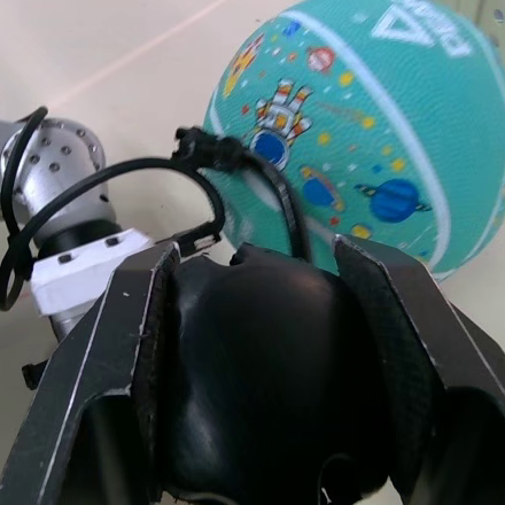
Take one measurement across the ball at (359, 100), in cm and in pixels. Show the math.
Real size: about 15.6 cm
Edges: (285, 10), (481, 249)
Size in pixels = sqrt((481 - 285)^2 + (249 - 10)^2) = 309 px
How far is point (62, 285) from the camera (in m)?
0.17
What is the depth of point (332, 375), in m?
0.07
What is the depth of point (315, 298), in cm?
7.6
